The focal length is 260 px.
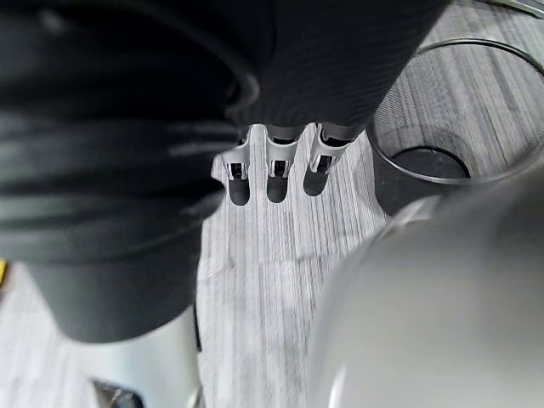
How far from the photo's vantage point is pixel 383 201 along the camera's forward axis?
0.550m

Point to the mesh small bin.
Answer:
(477,102)

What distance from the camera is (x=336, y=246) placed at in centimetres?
56.7

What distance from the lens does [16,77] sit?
0.115ft

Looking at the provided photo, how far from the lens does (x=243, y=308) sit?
0.602m

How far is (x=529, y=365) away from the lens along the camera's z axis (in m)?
0.149

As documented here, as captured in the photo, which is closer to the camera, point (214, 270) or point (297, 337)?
point (297, 337)

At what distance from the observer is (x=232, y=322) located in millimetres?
602

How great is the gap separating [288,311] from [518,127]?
610 mm

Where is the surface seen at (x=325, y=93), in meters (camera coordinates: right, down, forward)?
(0.014, -0.029, 0.061)

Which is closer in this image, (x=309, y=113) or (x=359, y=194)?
(x=309, y=113)

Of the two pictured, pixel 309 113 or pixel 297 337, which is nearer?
pixel 309 113

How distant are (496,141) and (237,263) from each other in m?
0.623

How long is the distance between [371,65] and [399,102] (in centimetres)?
67.9

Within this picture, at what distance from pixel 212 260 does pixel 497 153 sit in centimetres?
67.6

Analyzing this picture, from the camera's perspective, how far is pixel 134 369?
56mm

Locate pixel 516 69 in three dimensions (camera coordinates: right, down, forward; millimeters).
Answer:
(550, -318, 537)

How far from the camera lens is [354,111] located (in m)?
0.073
